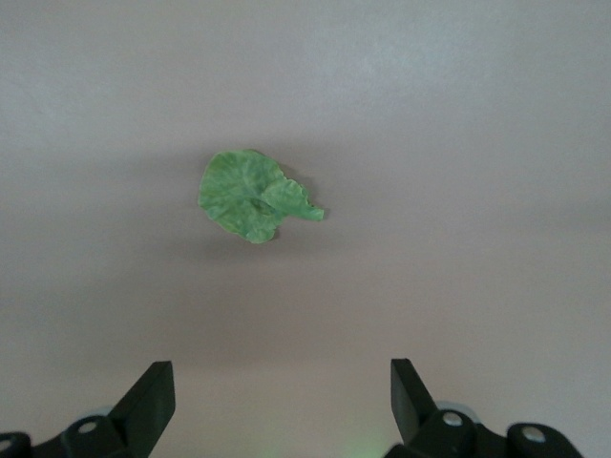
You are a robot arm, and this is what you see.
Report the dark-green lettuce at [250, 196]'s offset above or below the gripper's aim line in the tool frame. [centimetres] 6.8 up
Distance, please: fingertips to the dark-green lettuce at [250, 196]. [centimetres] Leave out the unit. 29.8
